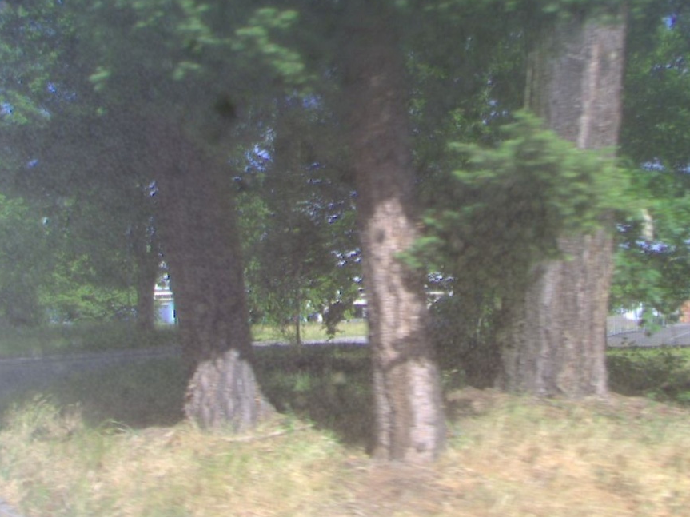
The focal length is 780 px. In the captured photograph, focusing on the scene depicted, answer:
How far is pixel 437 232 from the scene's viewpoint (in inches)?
227

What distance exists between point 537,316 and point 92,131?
4.69 m

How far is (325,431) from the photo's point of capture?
6.77 meters

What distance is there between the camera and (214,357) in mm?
6733

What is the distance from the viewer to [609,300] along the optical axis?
7632 mm

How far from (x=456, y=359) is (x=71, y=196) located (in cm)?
755

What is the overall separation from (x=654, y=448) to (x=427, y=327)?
1.87 metres

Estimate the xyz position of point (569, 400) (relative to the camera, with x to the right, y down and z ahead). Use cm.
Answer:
(206, 126, 725)

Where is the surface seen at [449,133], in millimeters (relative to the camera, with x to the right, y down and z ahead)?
(1550, -1780, 11922)

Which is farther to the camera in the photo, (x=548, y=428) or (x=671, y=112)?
(x=671, y=112)

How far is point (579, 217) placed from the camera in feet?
16.7

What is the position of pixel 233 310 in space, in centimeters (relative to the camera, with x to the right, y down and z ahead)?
(-98, 44, 684)

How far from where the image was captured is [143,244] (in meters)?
36.4

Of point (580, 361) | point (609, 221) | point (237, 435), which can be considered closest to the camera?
point (609, 221)

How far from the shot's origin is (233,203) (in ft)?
23.3

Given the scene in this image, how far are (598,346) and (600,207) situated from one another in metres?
2.89

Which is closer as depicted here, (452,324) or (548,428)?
(548,428)

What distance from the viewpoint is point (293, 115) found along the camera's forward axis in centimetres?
565

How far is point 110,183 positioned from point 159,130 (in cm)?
184

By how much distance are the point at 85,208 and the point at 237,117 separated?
10.8 ft

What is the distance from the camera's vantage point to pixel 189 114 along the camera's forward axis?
5.29 meters

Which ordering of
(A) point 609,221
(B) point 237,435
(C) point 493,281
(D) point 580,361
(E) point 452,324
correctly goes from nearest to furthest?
(A) point 609,221
(C) point 493,281
(B) point 237,435
(D) point 580,361
(E) point 452,324

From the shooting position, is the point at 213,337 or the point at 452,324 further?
the point at 452,324
